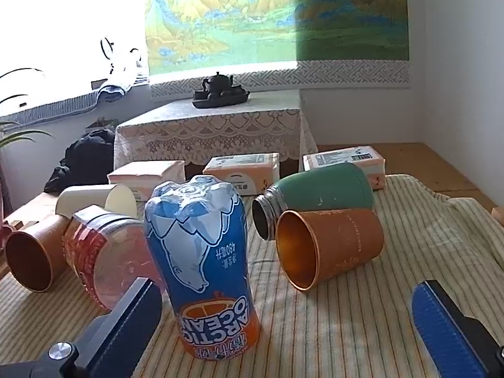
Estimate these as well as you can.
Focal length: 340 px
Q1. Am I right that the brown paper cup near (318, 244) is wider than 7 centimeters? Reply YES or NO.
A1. NO.

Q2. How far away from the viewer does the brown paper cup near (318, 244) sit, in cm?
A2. 26.8 centimeters.

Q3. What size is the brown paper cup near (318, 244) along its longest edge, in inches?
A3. 4.0 inches.

